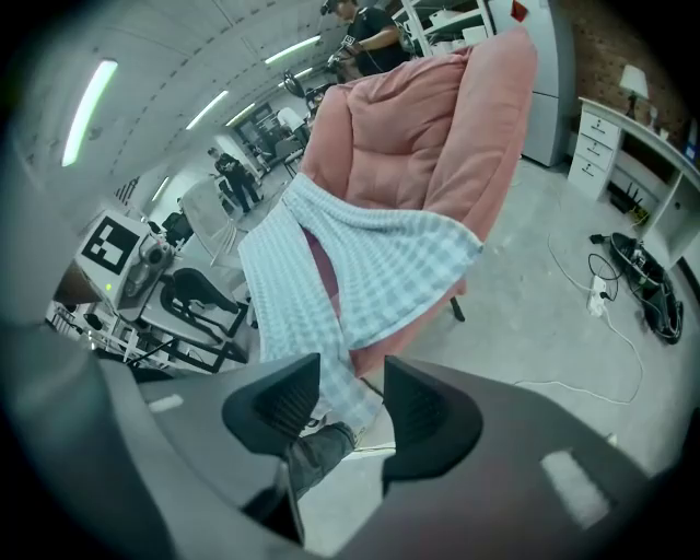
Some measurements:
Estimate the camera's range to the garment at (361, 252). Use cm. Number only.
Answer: 32.3
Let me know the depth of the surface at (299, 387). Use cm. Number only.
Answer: 7.1
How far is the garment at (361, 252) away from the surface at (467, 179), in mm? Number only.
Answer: 218
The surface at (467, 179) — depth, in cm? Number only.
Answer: 14.2
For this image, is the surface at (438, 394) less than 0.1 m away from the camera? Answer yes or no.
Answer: Yes.
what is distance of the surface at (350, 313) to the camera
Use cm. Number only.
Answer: 20.6
